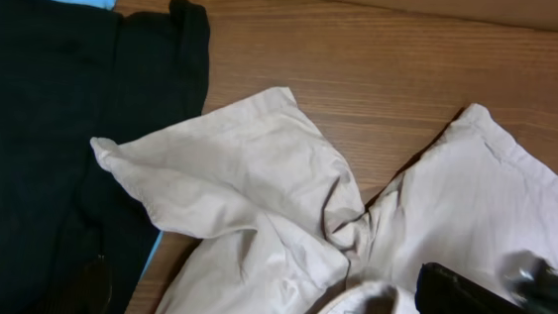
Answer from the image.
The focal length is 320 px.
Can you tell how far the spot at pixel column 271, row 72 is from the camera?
42.4 centimeters or so.
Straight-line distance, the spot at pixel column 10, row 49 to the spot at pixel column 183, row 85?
About 18.3 centimeters, straight-line.
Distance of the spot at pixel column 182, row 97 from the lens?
Somewhere near 39.0 centimeters.
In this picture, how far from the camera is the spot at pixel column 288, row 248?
Approximately 36.4 centimeters.
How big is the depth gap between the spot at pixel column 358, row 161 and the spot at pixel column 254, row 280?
Depth difference is 7.9 centimeters.
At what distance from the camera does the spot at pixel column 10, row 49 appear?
I'd say 33.1 centimeters.
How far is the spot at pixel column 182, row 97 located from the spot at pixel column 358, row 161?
Close to 23.9 centimeters.
